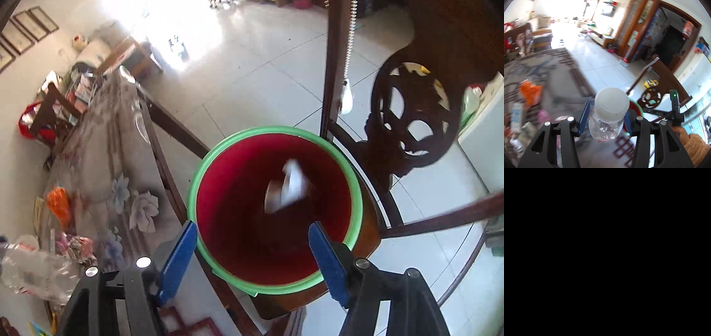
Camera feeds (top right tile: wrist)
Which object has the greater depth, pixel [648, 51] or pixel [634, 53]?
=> Pixel [648, 51]
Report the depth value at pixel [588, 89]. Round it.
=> 0.4 m
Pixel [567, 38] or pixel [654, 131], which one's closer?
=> Pixel [654, 131]
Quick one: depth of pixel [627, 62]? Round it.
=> 2.3 m
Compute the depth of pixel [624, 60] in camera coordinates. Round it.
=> 2.1 m
